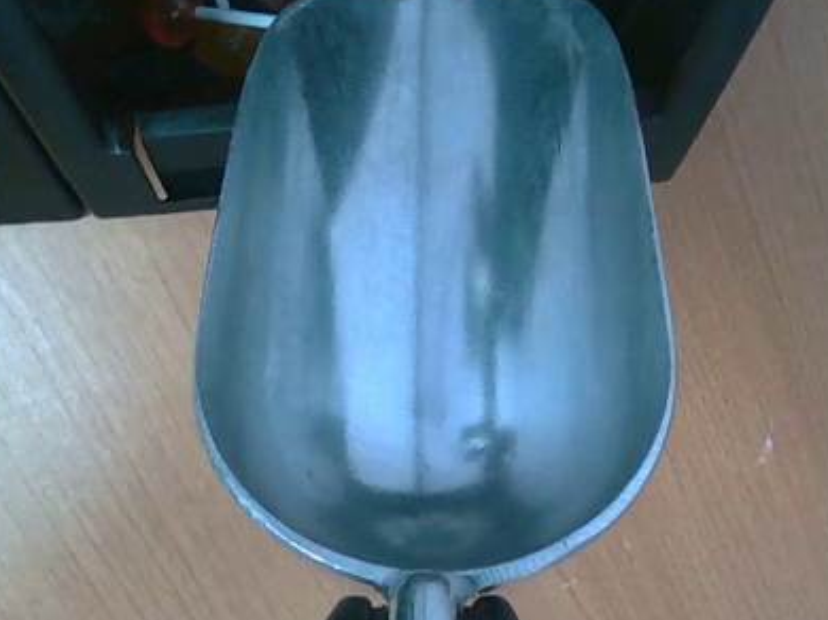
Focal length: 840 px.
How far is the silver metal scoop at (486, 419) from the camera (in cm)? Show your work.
Physical size ≈ 5.4 cm
Edges: (200, 419), (667, 419)
Size in pixels = 667 - 200 = 467 px
Distance = focal length × physical size / size in pixels = 840 × 5.4 / 467 = 9.7 cm
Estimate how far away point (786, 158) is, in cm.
20.4
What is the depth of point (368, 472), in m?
0.097
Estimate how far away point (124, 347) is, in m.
0.208
